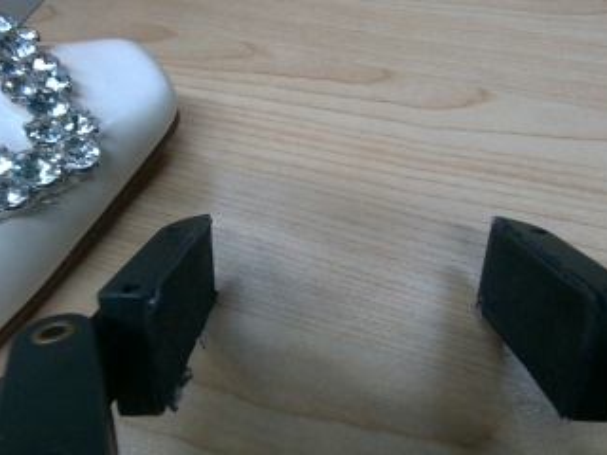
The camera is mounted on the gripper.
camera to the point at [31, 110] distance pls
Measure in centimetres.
Estimated at 9.3 centimetres.
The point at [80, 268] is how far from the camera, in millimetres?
113 millimetres.
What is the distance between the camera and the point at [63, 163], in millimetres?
That's 90 millimetres.
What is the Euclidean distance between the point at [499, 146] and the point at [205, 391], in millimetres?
Straight line: 111 millimetres.
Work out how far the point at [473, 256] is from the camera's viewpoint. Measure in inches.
I'd estimate 4.4 inches.
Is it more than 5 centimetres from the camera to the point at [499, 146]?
Yep
